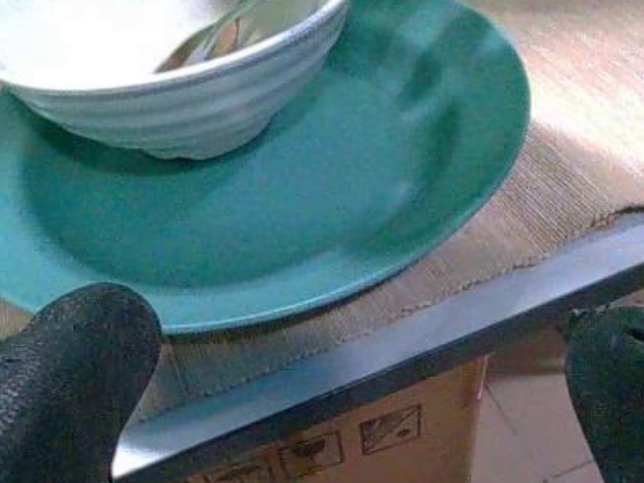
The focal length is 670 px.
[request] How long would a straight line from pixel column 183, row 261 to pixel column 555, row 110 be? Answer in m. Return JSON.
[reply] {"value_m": 0.161}
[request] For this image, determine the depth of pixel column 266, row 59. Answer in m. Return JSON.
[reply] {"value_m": 0.209}
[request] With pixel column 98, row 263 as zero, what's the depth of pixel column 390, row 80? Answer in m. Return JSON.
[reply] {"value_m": 0.051}
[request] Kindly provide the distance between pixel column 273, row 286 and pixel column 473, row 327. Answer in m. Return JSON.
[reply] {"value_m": 0.064}
